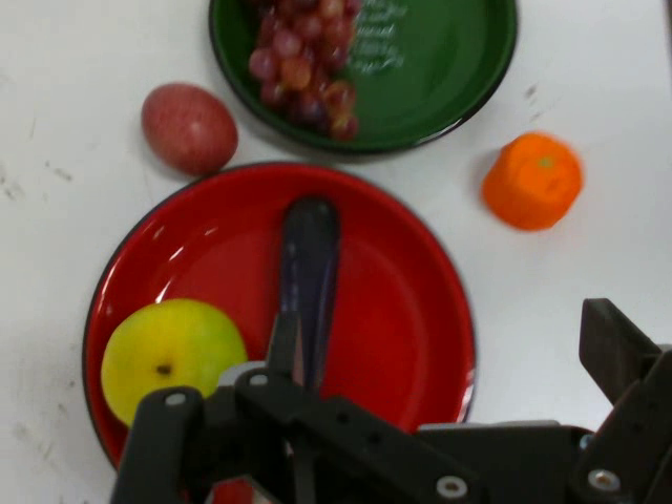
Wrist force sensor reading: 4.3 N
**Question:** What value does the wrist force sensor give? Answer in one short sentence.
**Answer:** The wrist force sensor reads 4.3 N.

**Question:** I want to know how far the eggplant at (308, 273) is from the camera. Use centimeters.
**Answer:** 39.5

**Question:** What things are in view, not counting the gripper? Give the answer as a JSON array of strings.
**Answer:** ["red plate", "green plate", "bunch of grapes", "eggplant", "yellow-green fruit", "reddish oval object", "orange object"]

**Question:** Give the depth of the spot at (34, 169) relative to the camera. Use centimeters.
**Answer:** 45.3

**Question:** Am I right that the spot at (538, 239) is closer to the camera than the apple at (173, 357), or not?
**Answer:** No.

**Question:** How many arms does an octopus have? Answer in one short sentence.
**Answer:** An octopus has eight arms.

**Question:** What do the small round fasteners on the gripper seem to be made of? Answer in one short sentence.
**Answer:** They seem to be made of metal.

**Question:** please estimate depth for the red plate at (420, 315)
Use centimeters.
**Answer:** 41.5

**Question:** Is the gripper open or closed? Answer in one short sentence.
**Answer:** The gripper is open.

